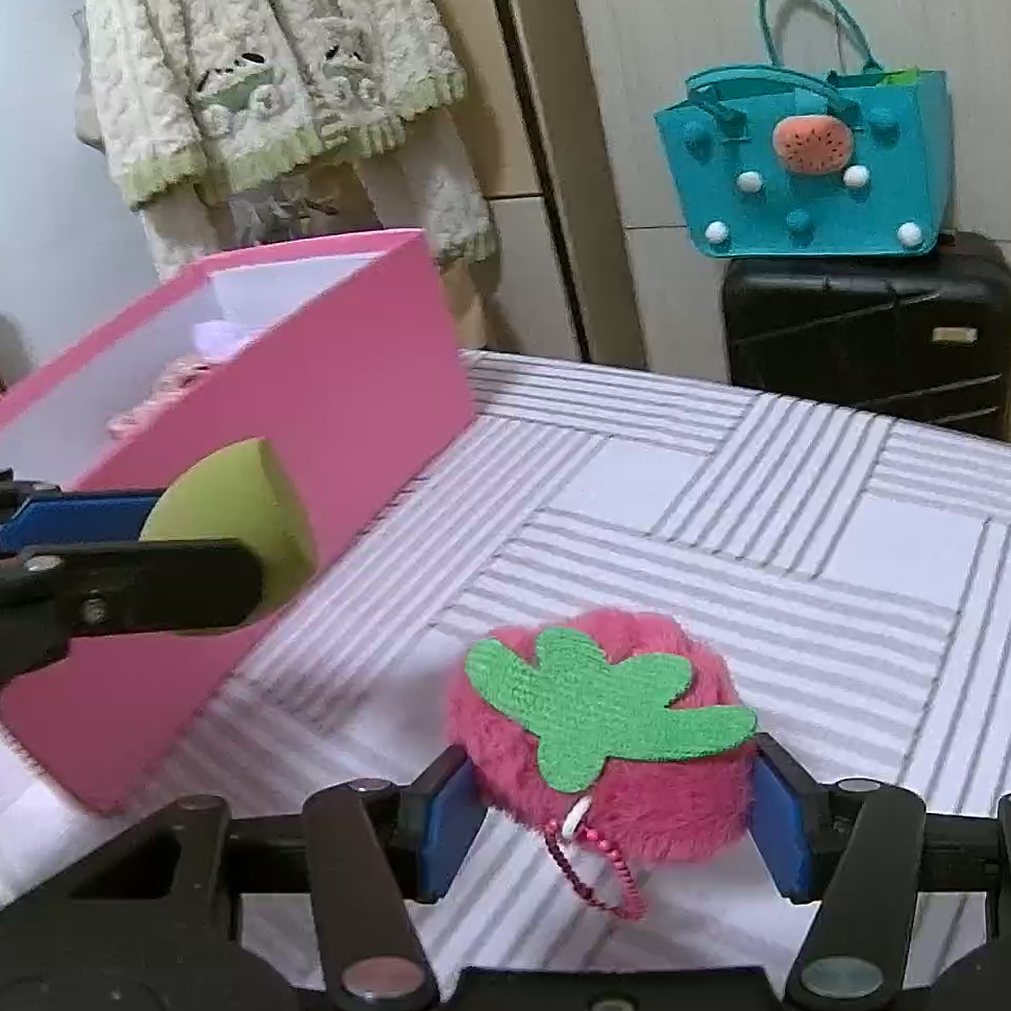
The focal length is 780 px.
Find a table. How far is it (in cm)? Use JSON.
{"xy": [884, 587], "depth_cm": 26.4}
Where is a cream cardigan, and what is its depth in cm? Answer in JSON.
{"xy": [259, 34], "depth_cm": 75.6}
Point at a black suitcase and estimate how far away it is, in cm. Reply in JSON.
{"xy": [873, 337], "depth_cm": 78.9}
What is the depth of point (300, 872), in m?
0.09
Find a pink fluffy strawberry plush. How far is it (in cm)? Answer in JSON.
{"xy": [623, 754], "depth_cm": 13.4}
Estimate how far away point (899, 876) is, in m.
0.08
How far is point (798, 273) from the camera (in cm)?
79.2
